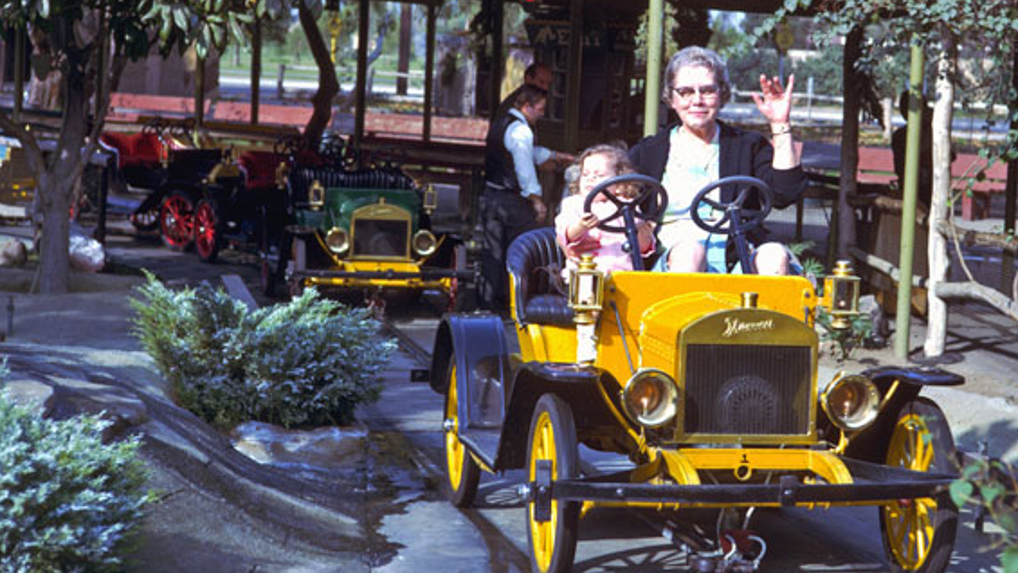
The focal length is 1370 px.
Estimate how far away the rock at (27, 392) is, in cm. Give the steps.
Endpoints: (6, 381), (50, 402)
Actual size ≈ 18.0 cm
Size in the image = √((50 − 6)² + (402 − 381)²) = 49 px
Distance from the camera = focal length × actual size / size in the image = 1370 × 18.0 / 49 = 503.3 cm
